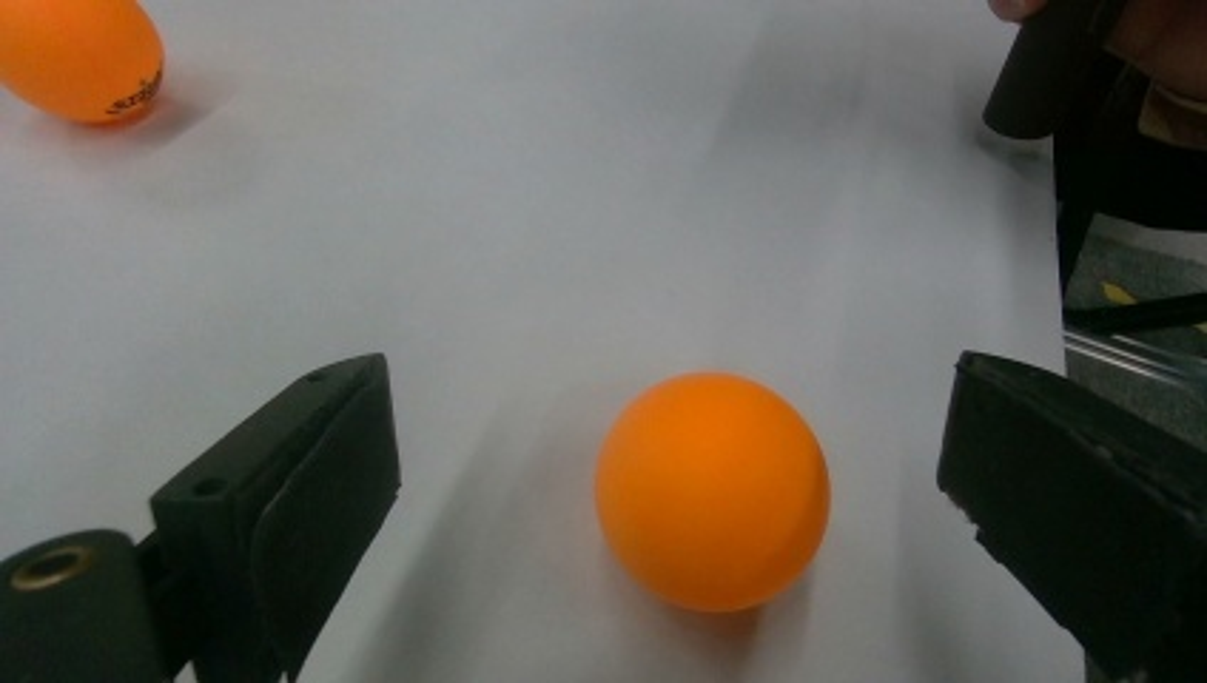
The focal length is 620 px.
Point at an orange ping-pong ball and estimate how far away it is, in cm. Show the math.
Pixel: (710, 473)
Opposite edges: (713, 374), (713, 610)
Apparent span = 610 − 374 = 236 px
Real span ≈ 3.8 cm
Depth = focal length × real span ÷ apparent span = 620 × 3.8 ÷ 236 = 10.0 cm
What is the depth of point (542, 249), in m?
0.170
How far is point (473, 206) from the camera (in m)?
0.178
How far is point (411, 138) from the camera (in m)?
0.193
